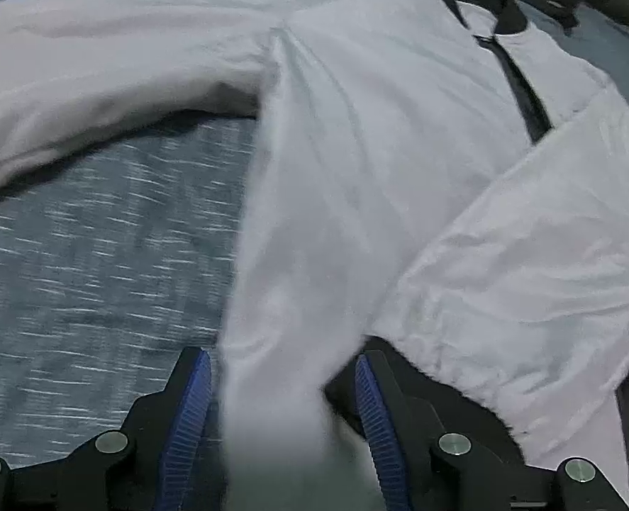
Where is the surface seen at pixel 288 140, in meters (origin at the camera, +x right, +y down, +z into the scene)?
(-0.011, -0.051, 0.191)

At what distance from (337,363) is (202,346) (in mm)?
56

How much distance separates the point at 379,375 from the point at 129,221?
0.137 metres

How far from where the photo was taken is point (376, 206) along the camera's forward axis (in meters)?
0.207

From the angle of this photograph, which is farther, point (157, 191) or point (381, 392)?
point (157, 191)

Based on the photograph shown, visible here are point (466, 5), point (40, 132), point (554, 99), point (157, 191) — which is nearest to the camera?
point (40, 132)

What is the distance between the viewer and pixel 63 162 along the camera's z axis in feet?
0.609

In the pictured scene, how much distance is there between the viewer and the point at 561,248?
0.248 meters

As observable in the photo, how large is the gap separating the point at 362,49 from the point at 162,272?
19.5 centimetres

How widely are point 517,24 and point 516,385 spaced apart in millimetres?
429

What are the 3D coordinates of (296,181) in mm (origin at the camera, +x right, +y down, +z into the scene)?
(-8, -31, 182)

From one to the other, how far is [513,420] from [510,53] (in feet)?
1.214

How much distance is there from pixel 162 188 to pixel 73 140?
50 mm

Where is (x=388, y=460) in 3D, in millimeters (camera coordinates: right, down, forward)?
(16, 42, 82)

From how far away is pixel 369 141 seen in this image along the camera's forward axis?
0.754 ft

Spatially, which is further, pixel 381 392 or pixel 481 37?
pixel 481 37

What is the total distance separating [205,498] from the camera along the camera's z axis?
5.52 inches

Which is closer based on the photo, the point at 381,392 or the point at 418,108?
the point at 381,392

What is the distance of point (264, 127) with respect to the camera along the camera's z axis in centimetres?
19.4

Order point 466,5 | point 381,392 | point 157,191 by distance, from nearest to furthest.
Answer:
point 381,392, point 157,191, point 466,5

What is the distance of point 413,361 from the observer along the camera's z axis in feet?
0.593

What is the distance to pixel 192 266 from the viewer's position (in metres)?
0.191

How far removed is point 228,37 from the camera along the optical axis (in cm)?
22.3
